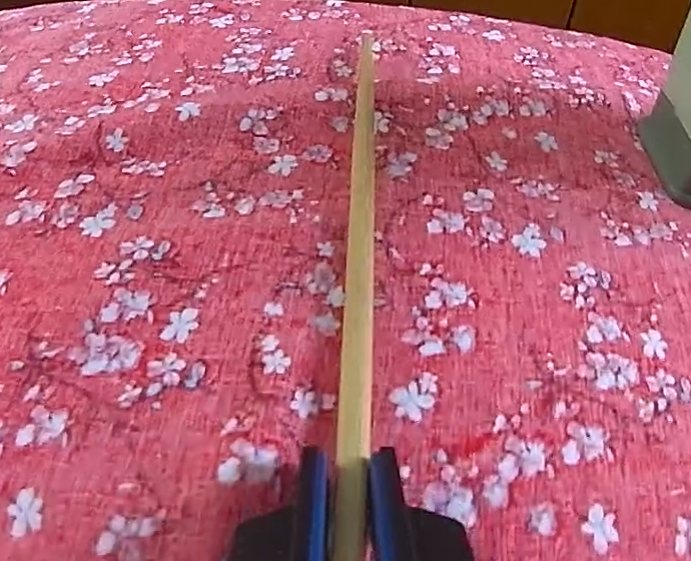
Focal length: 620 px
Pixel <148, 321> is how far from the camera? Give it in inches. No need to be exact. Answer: 6
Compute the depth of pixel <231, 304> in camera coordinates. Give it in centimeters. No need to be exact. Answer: 16
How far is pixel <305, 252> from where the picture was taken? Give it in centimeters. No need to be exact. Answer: 17
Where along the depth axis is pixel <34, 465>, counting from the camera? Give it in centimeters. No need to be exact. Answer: 12
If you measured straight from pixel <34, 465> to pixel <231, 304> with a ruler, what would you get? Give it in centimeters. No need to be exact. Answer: 6
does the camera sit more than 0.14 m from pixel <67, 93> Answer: Yes
